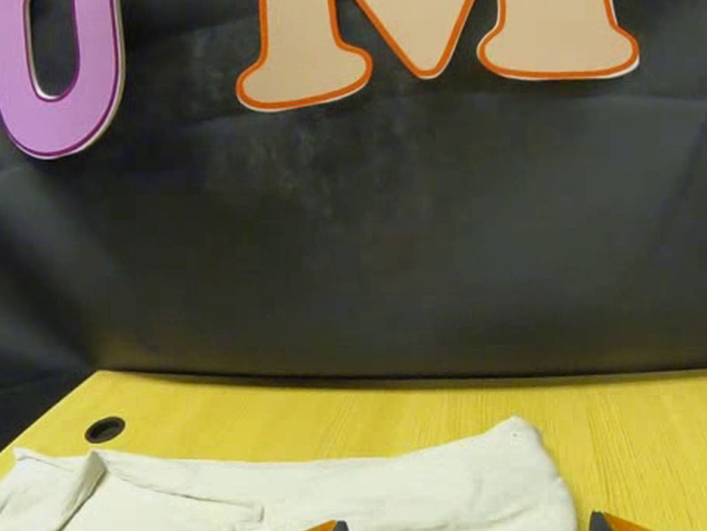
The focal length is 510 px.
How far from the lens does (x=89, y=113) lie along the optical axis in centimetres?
46.4

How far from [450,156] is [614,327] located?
252mm

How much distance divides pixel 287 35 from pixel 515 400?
1.534ft

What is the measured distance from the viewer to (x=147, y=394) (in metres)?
0.616

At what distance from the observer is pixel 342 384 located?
1.882ft

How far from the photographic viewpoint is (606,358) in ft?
1.533

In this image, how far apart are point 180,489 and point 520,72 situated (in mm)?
523

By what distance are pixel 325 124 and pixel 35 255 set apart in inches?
17.24

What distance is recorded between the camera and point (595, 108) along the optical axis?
393mm

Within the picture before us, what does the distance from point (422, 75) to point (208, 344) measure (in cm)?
41.0

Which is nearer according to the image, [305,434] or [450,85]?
[450,85]

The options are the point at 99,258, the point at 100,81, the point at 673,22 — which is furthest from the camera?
the point at 99,258

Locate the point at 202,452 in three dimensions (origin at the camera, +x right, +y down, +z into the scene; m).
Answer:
(-0.165, 0.209, 0.473)

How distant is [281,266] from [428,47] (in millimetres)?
277

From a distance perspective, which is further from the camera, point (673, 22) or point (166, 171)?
point (166, 171)

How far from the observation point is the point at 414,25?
0.397 meters

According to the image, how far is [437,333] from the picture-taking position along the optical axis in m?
0.506

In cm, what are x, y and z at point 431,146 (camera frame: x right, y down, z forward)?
(6.6, -12.2, 43.7)

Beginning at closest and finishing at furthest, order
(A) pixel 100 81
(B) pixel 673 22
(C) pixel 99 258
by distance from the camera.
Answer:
1. (B) pixel 673 22
2. (A) pixel 100 81
3. (C) pixel 99 258

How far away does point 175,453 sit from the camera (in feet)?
1.554

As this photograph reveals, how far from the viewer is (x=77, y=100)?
0.460m

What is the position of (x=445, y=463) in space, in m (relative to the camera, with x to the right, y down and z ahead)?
(0.068, 0.175, 0.361)
